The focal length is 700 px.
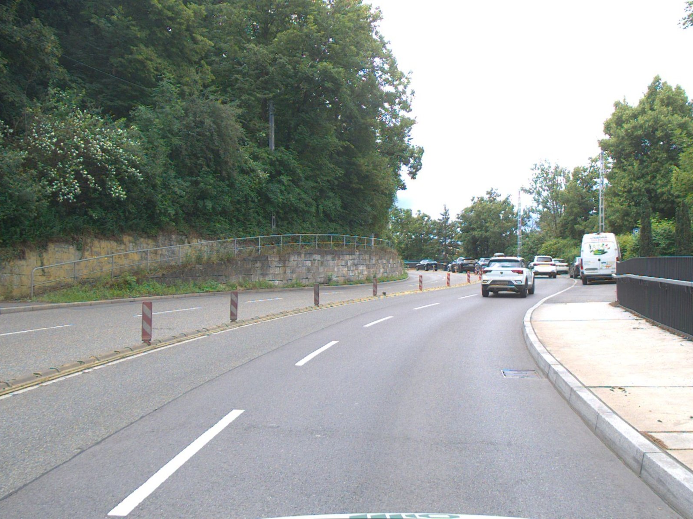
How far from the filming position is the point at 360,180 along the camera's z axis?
45.3 metres

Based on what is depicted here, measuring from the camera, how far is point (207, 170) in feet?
98.5

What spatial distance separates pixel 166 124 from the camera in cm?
2863

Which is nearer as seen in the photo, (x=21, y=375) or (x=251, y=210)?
(x=21, y=375)

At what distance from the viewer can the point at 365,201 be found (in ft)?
158

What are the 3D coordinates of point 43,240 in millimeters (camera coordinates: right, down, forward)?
(-9797, -589, 22963)

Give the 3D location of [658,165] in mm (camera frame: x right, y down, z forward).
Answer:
(22796, -6525, 50406)

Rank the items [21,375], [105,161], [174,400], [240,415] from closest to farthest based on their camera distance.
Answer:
[240,415] < [174,400] < [21,375] < [105,161]

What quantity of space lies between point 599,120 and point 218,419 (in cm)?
5333

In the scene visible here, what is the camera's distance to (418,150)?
55.1 meters

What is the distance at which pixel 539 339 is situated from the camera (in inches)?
476

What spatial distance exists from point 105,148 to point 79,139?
903mm

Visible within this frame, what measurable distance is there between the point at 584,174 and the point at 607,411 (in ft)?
224

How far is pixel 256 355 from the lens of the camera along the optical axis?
11.1 m

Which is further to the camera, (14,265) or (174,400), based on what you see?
(14,265)

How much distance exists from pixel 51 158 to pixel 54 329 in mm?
10307

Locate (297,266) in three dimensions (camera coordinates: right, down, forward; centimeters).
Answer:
(-250, 32, 3570)

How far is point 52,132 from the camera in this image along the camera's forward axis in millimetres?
23014

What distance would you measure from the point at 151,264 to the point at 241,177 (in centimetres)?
684

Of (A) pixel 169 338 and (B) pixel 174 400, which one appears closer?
(B) pixel 174 400

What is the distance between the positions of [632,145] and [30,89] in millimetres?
41047

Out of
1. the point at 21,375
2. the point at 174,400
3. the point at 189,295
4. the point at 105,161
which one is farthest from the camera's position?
the point at 189,295

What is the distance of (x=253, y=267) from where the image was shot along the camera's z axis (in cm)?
3197
